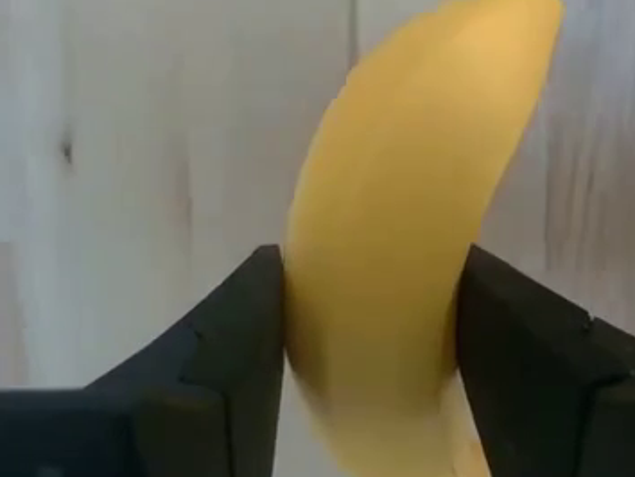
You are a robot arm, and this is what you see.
[request] How far is the fingertip position from the banana at (374, 253), in m?
[reply] About 0.020 m.
